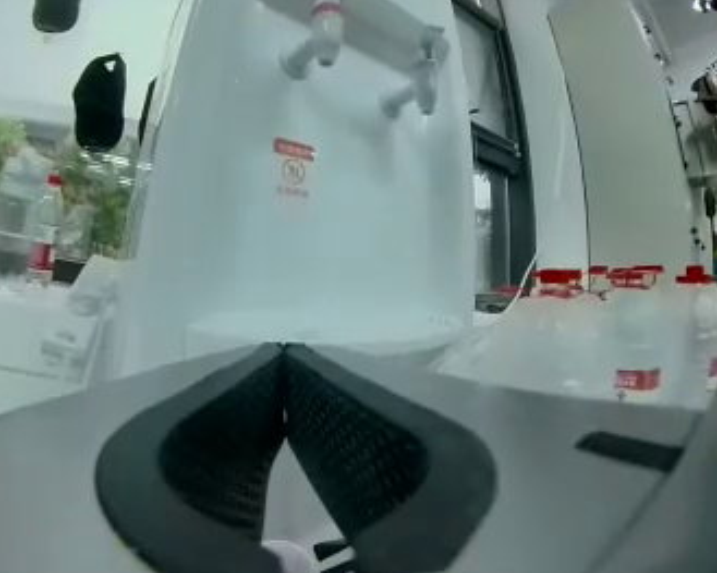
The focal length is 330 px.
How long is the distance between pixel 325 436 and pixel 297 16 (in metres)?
0.283

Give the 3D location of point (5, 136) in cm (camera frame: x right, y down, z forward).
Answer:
(-80.0, -28.8, 42.4)

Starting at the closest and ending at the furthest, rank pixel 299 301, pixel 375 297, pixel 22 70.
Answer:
pixel 299 301, pixel 375 297, pixel 22 70

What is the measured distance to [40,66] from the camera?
0.427 m

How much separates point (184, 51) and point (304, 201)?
12.8cm

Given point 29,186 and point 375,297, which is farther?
point 29,186

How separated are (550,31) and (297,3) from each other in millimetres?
1816

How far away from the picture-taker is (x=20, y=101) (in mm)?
423

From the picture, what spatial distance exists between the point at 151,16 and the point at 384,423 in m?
1.036

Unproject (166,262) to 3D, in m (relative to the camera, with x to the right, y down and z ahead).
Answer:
(-0.092, -0.008, 0.144)

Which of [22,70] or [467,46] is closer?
[22,70]

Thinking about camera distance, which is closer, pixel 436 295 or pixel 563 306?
pixel 436 295

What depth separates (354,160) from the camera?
25.3 cm

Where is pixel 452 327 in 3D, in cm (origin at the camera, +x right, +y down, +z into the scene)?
(8.2, 3.7, 30.5)

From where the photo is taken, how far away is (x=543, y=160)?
1.450 meters

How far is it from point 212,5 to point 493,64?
185.0cm

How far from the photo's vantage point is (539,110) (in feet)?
4.680

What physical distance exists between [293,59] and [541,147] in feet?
5.332

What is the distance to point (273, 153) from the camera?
0.671 feet

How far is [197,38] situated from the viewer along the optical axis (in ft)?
0.435

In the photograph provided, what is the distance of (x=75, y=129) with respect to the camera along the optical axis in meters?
0.506

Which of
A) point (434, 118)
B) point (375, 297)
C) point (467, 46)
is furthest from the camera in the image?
point (467, 46)

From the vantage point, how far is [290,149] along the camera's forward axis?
21.3 centimetres
